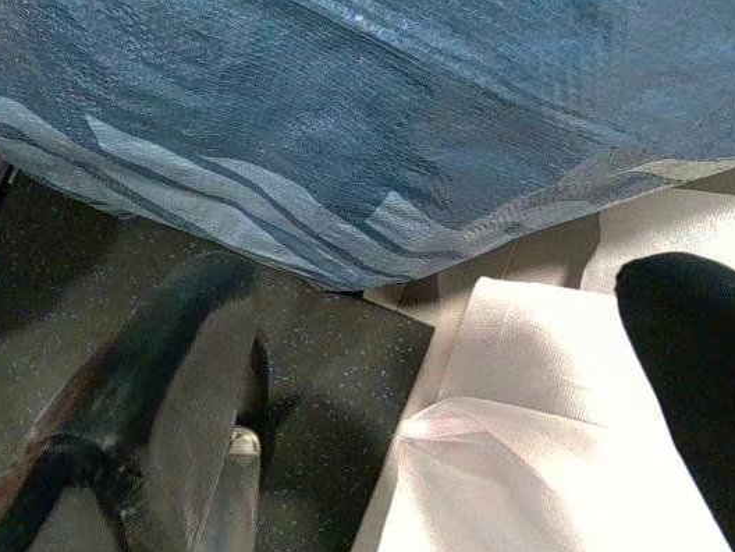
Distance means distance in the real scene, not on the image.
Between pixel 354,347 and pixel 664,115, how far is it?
51.9 centimeters.
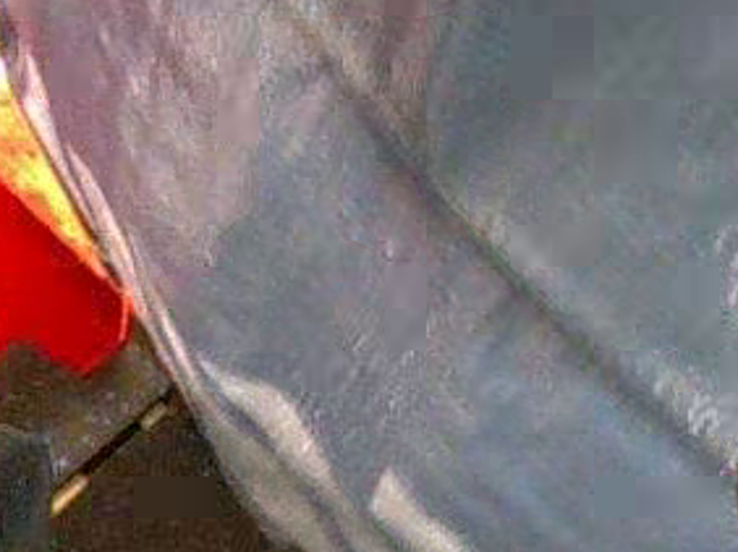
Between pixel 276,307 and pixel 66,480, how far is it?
42.3 centimeters.
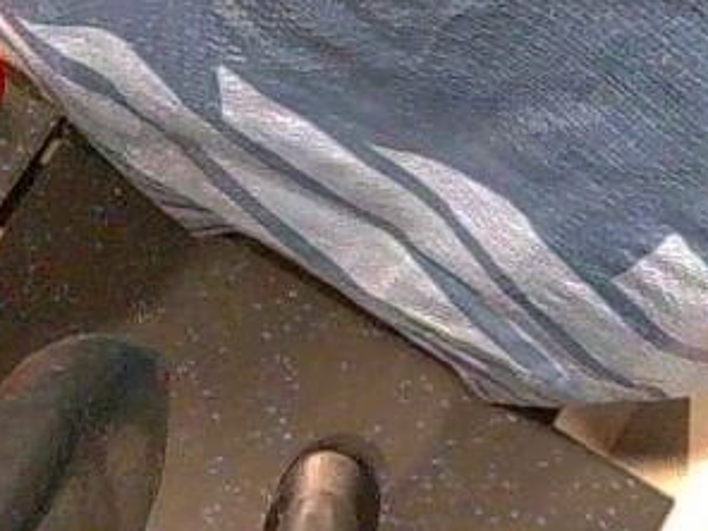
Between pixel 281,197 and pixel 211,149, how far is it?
3.0 centimeters.
